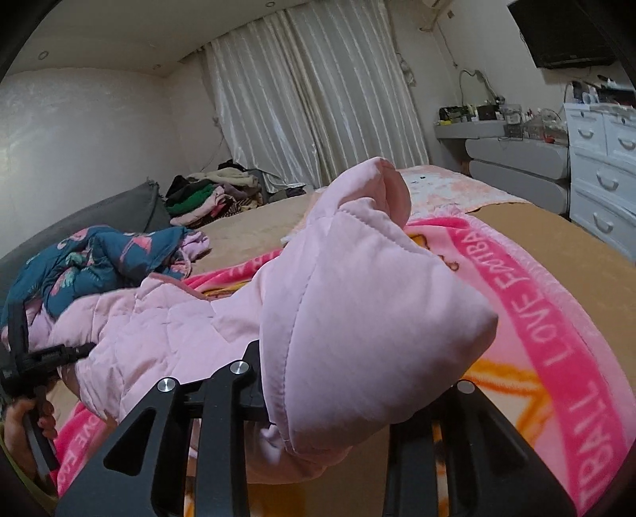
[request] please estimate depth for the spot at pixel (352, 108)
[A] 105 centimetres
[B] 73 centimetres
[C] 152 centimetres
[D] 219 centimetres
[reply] D
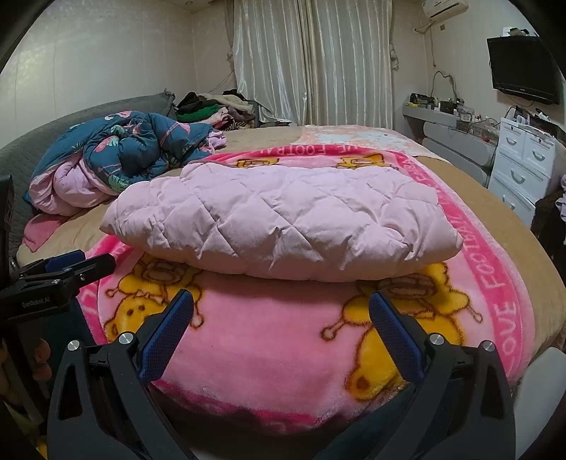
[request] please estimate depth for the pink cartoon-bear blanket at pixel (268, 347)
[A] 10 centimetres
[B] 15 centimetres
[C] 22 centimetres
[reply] C
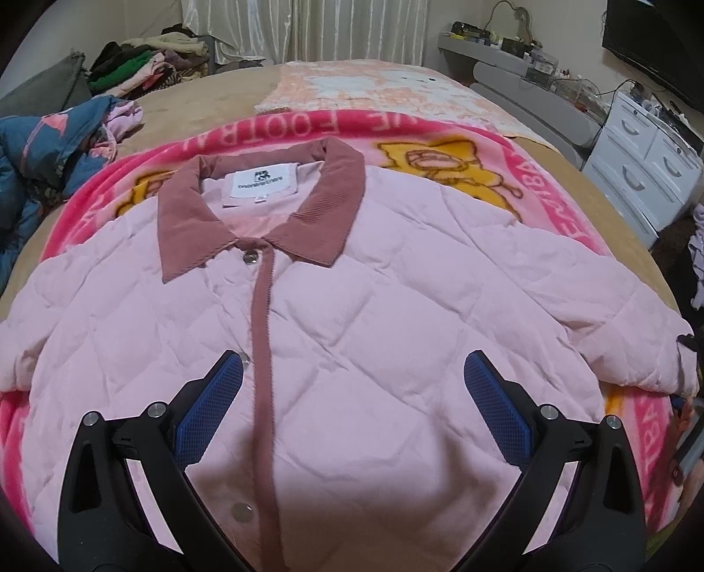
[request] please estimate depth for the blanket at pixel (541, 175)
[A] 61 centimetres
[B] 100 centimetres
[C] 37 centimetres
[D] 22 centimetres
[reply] C
